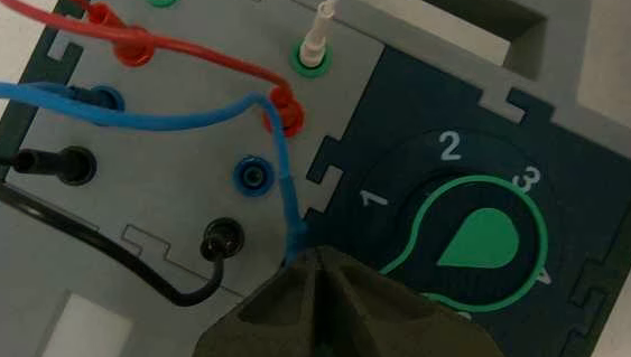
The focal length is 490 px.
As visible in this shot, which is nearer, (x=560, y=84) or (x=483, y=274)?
(x=483, y=274)

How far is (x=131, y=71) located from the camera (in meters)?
0.163

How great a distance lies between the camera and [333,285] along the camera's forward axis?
4.44 inches

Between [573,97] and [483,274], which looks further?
[573,97]

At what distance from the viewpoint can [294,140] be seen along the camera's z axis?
6.53 inches

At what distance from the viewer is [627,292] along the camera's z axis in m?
0.263

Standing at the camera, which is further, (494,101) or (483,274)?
(494,101)

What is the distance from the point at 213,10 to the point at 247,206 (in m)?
0.068

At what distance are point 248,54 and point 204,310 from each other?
0.292ft

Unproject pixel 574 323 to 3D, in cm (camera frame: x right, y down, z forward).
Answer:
(8.8, 5.0, 17.0)

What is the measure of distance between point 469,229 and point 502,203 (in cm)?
1.3

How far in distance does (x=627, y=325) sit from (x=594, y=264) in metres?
0.124

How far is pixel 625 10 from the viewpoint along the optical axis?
0.265 m

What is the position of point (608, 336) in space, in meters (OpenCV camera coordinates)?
(0.153, 0.083, 0.262)

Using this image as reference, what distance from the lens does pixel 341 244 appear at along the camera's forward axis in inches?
6.54

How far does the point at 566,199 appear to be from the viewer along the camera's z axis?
6.72 inches

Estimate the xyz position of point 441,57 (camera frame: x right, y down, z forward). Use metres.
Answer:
(0.043, -0.042, 0.169)

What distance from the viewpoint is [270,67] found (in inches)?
6.52

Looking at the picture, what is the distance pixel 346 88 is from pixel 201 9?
0.057 meters

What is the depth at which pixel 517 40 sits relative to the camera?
193mm

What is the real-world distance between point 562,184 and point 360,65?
0.080 m
